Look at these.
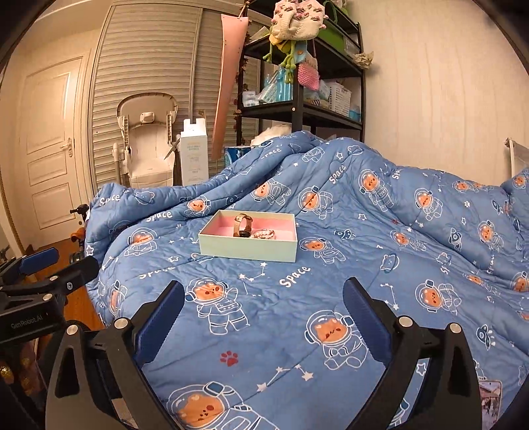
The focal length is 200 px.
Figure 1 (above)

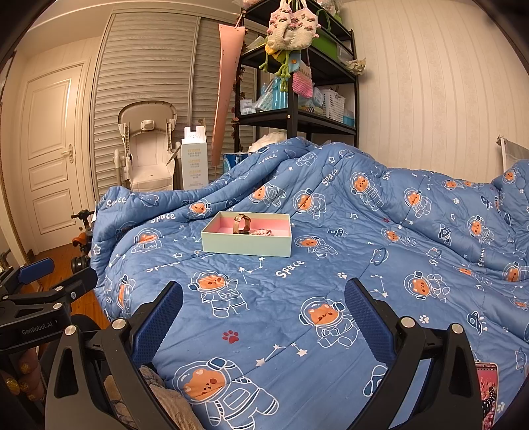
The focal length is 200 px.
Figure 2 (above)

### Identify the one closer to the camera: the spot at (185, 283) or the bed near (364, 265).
the spot at (185, 283)

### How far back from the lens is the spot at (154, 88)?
~120.2 cm

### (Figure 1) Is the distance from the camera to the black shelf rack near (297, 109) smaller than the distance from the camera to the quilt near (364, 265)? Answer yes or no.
no

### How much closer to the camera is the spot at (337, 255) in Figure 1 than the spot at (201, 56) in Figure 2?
91.6 cm

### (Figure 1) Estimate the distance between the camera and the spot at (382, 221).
~52.2 cm

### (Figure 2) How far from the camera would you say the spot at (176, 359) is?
~18.5 cm

